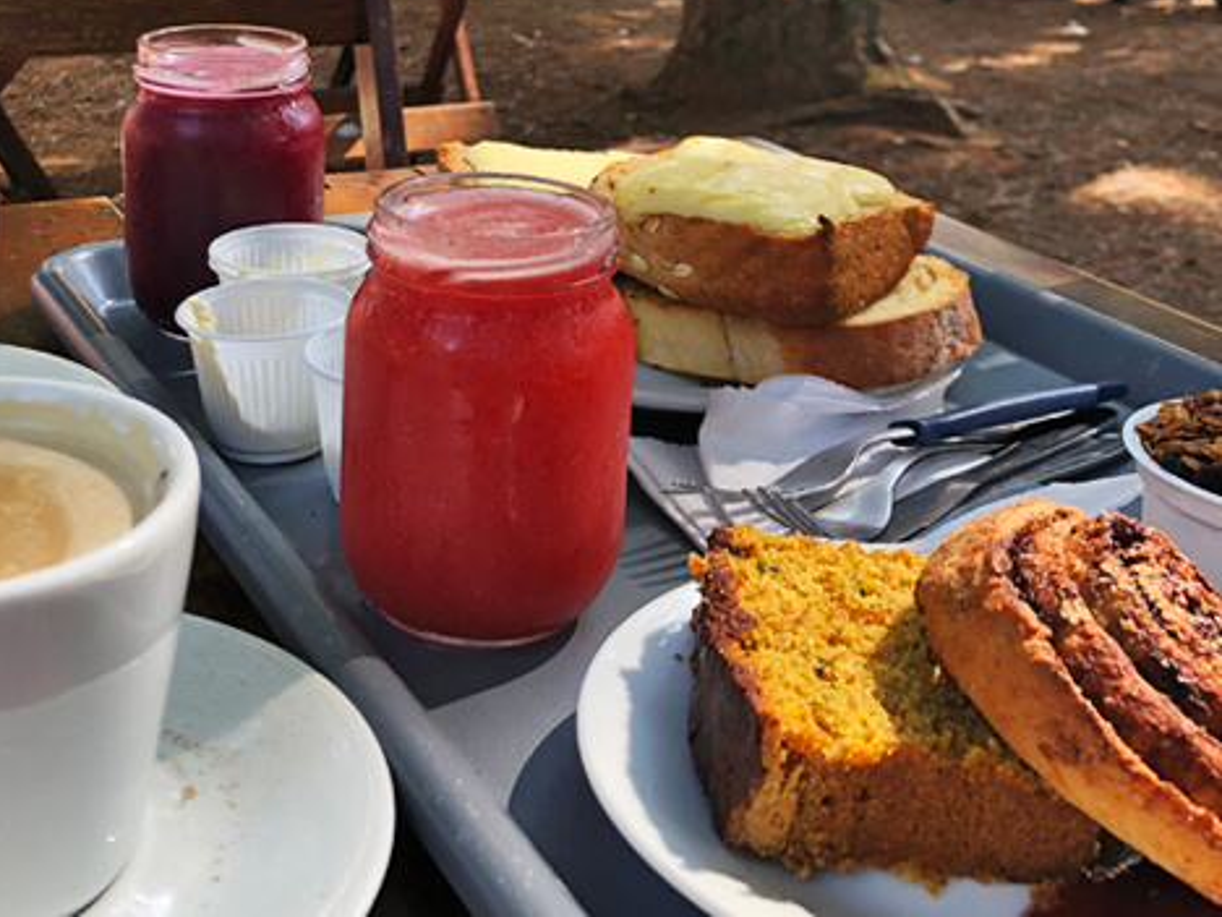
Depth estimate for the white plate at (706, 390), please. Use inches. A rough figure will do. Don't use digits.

twenty-nine inches

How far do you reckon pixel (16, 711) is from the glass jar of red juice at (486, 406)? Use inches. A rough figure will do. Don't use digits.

six inches

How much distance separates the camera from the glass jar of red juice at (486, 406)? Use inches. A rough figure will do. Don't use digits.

twenty-two inches

